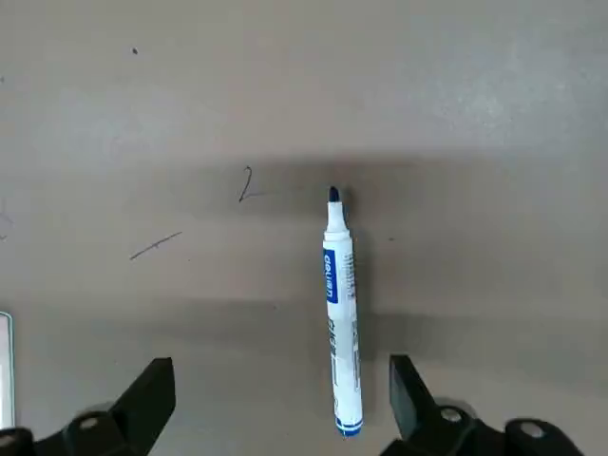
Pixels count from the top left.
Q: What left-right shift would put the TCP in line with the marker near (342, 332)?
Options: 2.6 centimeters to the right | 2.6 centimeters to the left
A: 2.6 centimeters to the right
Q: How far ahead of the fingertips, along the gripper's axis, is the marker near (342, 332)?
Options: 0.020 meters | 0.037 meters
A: 0.020 meters
